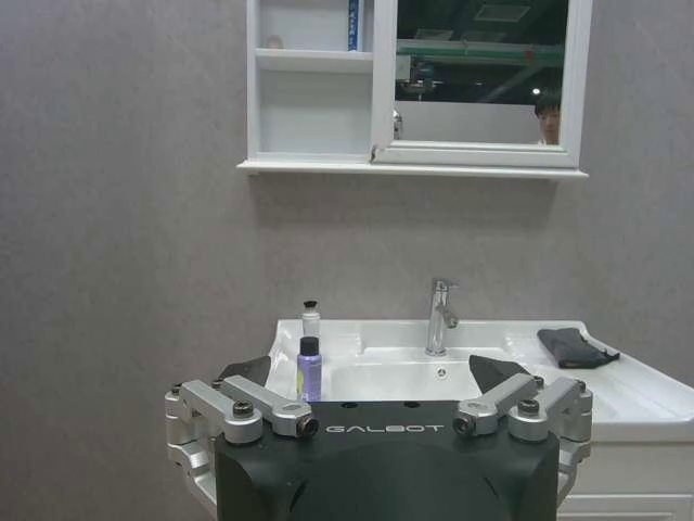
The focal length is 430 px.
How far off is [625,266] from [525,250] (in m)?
0.281

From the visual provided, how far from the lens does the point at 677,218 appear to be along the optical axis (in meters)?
1.123

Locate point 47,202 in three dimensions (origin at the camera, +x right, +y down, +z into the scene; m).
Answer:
(-0.746, -0.157, 1.052)

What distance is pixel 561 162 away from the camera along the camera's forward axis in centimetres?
97.8

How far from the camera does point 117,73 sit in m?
1.015

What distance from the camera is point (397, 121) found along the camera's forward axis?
3.209 ft

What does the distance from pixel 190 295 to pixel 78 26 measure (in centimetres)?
68.4

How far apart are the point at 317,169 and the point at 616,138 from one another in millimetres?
777

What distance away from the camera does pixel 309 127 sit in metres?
1.044

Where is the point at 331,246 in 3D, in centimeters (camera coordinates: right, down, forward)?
(-4.4, -4.8, 109.1)

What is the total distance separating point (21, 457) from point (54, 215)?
0.673m

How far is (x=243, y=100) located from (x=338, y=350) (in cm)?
65.1

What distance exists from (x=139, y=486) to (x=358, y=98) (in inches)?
47.10

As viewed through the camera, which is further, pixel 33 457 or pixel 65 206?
pixel 33 457

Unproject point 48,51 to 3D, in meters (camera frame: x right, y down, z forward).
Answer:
(-0.707, -0.504, 1.002)

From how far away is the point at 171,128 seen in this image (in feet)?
3.407

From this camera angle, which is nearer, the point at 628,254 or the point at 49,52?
the point at 49,52

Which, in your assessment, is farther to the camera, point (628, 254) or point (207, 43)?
point (628, 254)

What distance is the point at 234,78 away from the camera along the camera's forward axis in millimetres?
1027

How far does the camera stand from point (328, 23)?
1.011 meters

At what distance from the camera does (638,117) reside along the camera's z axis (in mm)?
1081
